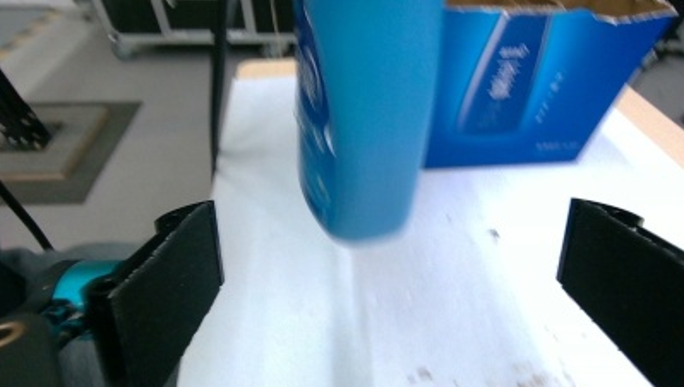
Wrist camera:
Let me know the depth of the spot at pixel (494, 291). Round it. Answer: Around 29 centimeters.
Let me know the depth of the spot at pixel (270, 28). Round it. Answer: Somewhere near 178 centimeters.
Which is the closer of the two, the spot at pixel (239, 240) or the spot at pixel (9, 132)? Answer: The spot at pixel (239, 240) is closer.
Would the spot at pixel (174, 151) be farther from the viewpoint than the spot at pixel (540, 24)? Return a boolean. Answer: true
